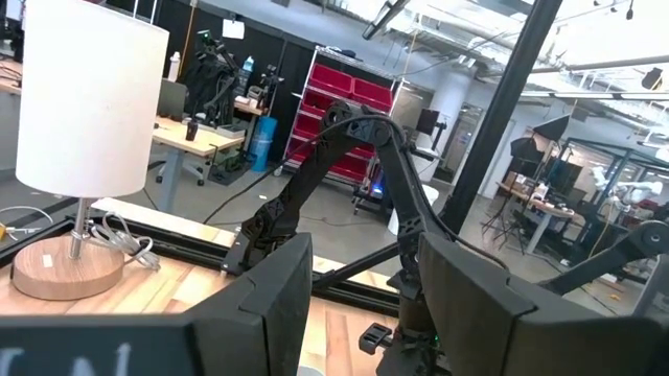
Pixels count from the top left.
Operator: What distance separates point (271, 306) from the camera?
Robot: 62 millimetres.
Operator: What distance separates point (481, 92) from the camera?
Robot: 5003 millimetres.
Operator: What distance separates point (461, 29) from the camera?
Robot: 4815 millimetres.
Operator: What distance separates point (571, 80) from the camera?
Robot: 4722 millimetres.
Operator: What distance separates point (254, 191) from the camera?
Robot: 3711 millimetres.
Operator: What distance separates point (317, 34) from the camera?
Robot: 4833 millimetres.
